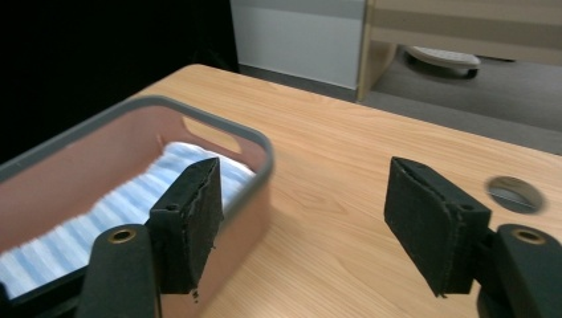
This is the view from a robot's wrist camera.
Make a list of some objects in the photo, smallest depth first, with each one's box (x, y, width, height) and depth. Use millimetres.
1. blue striped cloth: [0, 142, 254, 156], 239 mm
2. black curtain: [0, 0, 239, 163], 1138 mm

